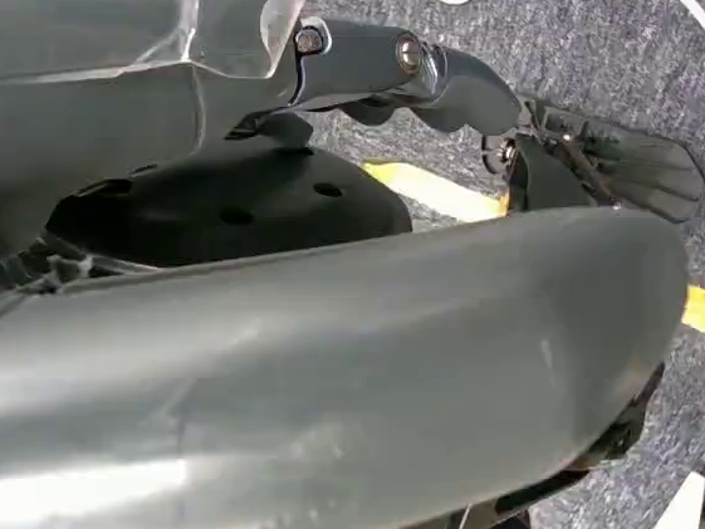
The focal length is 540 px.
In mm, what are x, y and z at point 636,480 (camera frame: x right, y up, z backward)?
(364, -278, -671)

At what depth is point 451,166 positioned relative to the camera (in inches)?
27.31

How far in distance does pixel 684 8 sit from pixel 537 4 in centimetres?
14.4

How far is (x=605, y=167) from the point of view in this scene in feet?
1.82

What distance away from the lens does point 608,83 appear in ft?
1.78

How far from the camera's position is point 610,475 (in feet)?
2.28

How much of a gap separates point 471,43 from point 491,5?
0.05 m

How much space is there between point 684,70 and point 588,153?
0.11 metres

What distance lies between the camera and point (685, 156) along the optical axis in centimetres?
51.2

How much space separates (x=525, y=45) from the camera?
58.6 centimetres

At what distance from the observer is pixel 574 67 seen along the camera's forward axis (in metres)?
0.56

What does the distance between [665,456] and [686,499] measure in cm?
5.0

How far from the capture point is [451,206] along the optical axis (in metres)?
0.71

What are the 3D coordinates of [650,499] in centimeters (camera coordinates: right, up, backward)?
(38.0, -30.1, -66.7)

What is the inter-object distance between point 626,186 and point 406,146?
289mm

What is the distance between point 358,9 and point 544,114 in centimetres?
29.1

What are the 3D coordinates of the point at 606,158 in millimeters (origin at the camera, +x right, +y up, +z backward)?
(267, 111, -553)

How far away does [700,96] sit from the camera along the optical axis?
49.6cm
